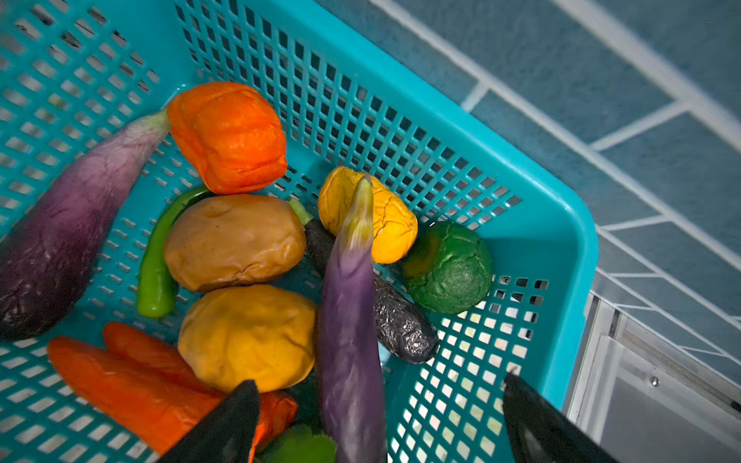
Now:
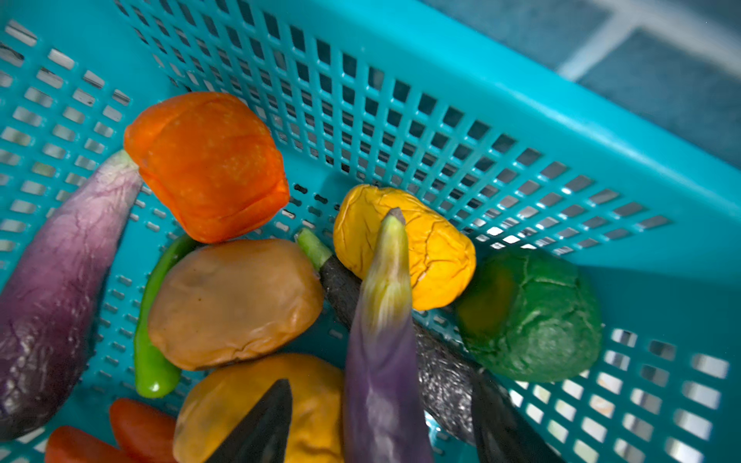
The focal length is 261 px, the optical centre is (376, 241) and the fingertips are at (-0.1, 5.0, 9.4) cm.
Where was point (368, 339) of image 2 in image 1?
[343, 256]
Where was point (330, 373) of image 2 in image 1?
[307, 300]
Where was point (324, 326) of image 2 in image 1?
[301, 276]
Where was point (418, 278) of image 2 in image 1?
[378, 232]
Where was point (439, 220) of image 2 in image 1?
[394, 196]
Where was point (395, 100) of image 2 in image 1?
[372, 109]
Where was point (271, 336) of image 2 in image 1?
[267, 262]
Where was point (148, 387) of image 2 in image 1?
[148, 305]
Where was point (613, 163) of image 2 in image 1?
[488, 159]
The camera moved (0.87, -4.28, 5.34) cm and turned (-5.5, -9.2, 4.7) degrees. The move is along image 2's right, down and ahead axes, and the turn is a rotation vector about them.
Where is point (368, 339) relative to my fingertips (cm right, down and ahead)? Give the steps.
In image 1: (343, 256)
Lens distortion: small
Corrected for the turn = (343, 256) rotated by (5.5, 9.2, -4.7) degrees = (385, 232)
Parallax in y = 232 - 339 = -107 px
Pixels from centre = 232 - 241 = -9 px
Depth = (focal length * move down - pixels from centre * move ahead) / parallax = (261 * (-4.28) - (-9) * 5.34) / (-107) = (-1117.08 - (-48.06)) / (-107) = -1069.02 / (-107) = 10.0 cm
Right of the camera: about -0.3 cm
Down from the camera: about 3.5 cm
From the fingertips = (right, down, depth) - fingertips = (-0.3, 3.5, 10.0) - (-0.1, 5.0, 9.4) = (-0.2, -1.5, 0.6) cm
Is that point where the fingertips would close? maybe
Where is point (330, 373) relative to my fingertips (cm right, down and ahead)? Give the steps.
In image 1: (307, 300)
Lens distortion: small
Corrected for the turn = (307, 300) rotated by (5.5, 9.2, -4.7) degrees = (355, 276)
Parallax in y = 276 - 373 = -97 px
Pixels from centre = 276 - 241 = 35 px
Depth = (focal length * move down - pixels from centre * move ahead) / parallax = (261 * (-4.28) - 35 * 5.34) / (-97) = (-1117.08 - 186.9) / (-97) = -1303.98 / (-97) = 13.4 cm
Right of the camera: about -2.4 cm
Down from the camera: about 6.4 cm
From the fingertips = (right, down, depth) - fingertips = (-2.4, 6.4, 13.4) - (-0.1, 5.0, 9.4) = (-2.3, 1.4, 4.0) cm
Is that point where the fingertips would close? no
